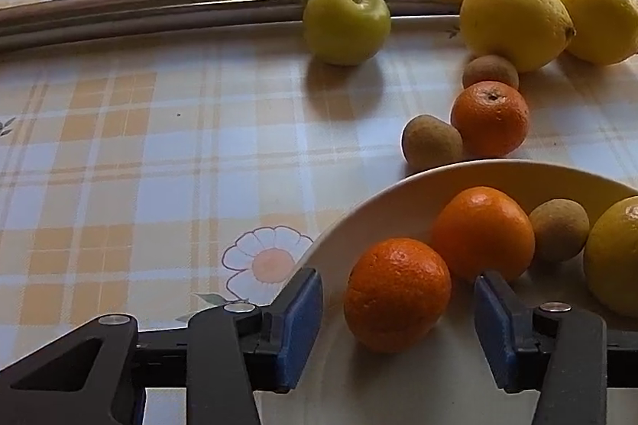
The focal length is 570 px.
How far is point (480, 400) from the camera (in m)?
0.190
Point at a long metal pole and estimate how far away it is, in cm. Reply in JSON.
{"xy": [101, 20], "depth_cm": 30.4}
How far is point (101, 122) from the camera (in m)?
0.270
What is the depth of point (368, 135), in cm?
28.2
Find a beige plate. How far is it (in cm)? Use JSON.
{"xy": [557, 175], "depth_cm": 23.8}
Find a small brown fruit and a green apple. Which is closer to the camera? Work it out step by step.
Small brown fruit: at (559, 231), depth ≈ 21.9 cm
Green apple: at (347, 21), depth ≈ 29.1 cm
Compare the depths: 21.9 < 29.1
Closer to the camera: small brown fruit
